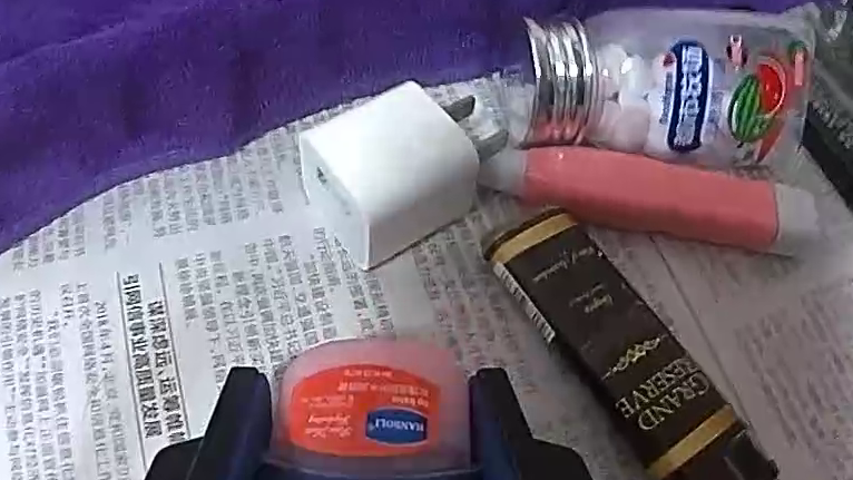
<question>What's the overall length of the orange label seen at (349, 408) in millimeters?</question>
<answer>23 mm</answer>
